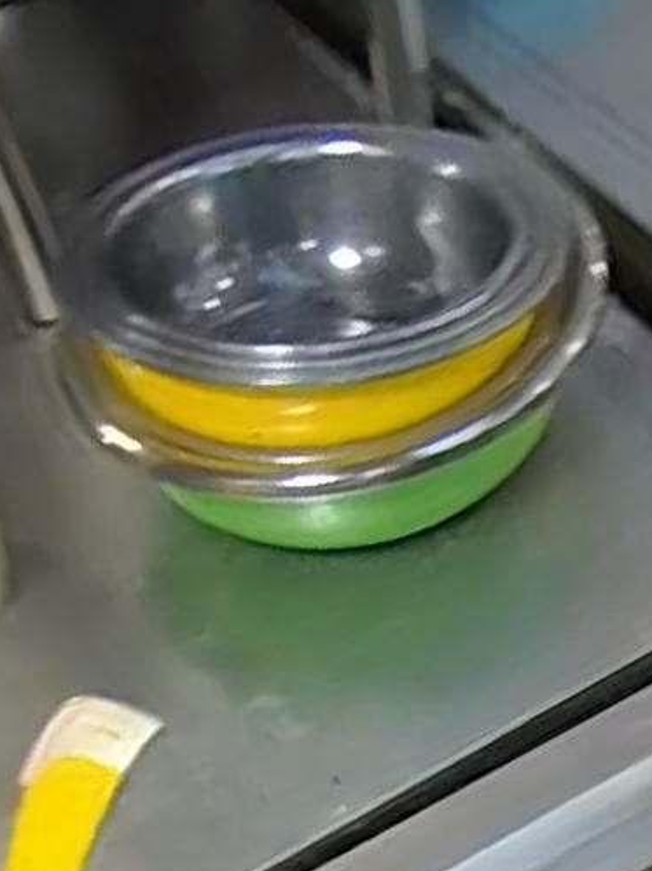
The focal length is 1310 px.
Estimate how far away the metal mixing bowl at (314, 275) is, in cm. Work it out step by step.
Edge pixels: (62, 256), (566, 256)
Actual size ≈ 24.9 cm
Size in pixels = 566 - 62 = 504 px
Depth = focal length * actual size / size in pixels = 1310 * 24.9 / 504 = 64.7 cm
